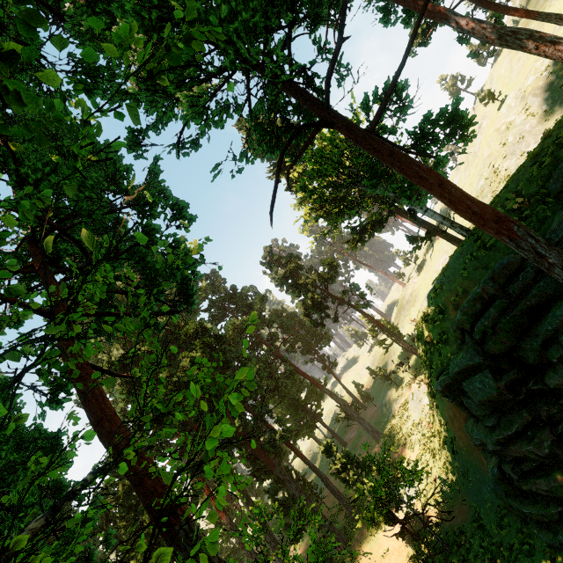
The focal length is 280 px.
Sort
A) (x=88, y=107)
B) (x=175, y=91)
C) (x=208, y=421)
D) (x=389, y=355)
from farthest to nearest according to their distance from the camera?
(x=389, y=355)
(x=175, y=91)
(x=88, y=107)
(x=208, y=421)

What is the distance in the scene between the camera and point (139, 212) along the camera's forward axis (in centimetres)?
1260

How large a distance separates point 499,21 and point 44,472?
116ft

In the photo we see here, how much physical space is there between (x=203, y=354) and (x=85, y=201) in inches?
813

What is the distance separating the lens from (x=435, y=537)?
1382cm

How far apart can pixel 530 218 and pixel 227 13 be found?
12.0m

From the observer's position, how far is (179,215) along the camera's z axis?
37.6ft

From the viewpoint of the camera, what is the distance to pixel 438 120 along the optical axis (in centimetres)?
993

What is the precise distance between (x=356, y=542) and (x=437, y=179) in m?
25.8

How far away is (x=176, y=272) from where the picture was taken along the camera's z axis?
1225 centimetres

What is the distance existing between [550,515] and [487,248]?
357 inches

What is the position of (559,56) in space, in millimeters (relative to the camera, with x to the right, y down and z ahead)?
(12356, -9974, 12492)

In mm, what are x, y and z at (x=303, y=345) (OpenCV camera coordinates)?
(4149, 11795, 52062)

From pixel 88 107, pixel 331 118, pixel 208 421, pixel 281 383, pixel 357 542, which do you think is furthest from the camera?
pixel 281 383

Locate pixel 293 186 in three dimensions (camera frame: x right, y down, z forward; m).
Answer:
(1.40, -11.24, 33.16)

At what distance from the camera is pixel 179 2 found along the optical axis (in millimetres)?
8555

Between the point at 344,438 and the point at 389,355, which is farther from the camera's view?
the point at 389,355

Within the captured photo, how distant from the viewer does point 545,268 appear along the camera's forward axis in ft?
23.1

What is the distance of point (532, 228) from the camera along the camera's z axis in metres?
10.6

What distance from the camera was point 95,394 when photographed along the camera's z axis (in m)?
8.55

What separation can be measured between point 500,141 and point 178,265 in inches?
1487

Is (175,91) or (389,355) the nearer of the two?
(175,91)

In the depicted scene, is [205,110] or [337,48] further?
[205,110]
